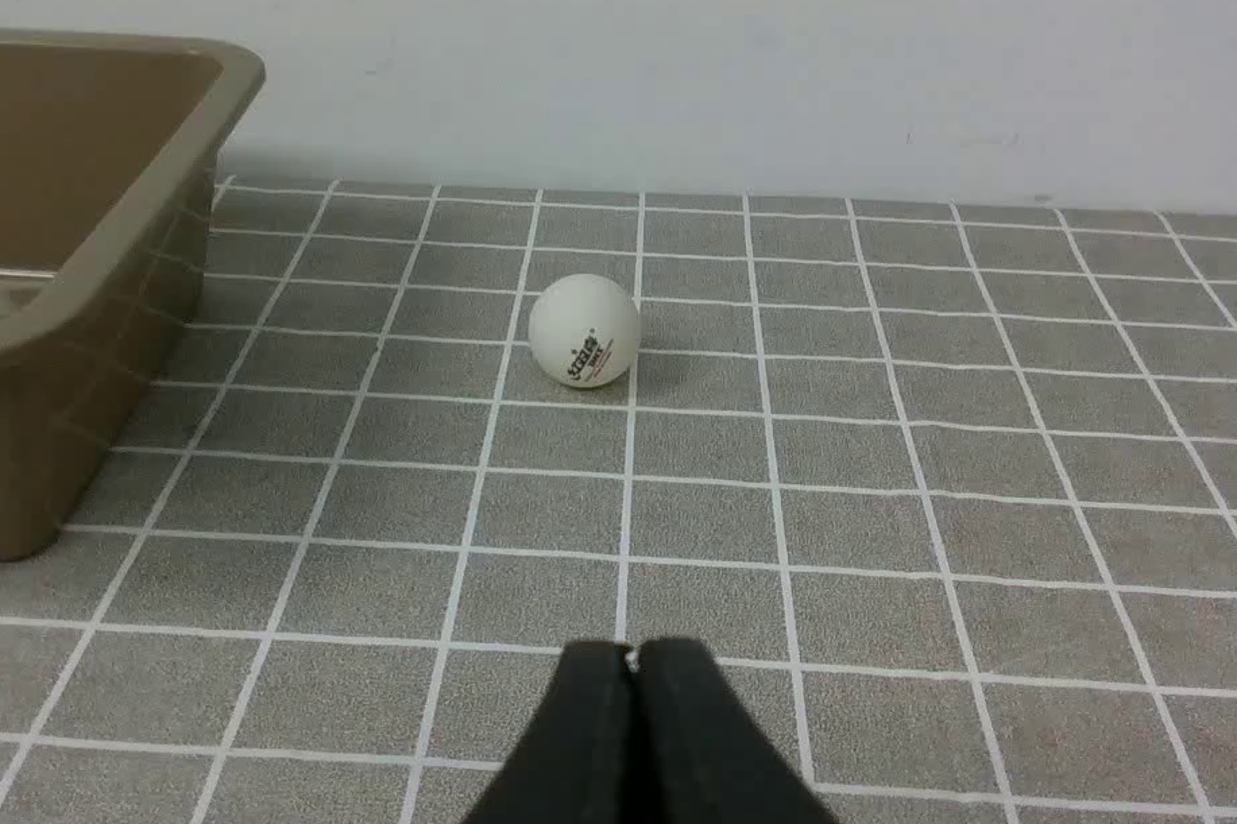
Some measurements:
Query: To lose sight of the box at pixel (43, 324) as quickly as possible by panning, which way should the camera go, left or right?
A. left
B. right
Result: B
Query: Suppose the box at pixel (43, 324) gets bumped rightward in the photo. Does that move it toward the centre?
A. yes
B. no
Result: A
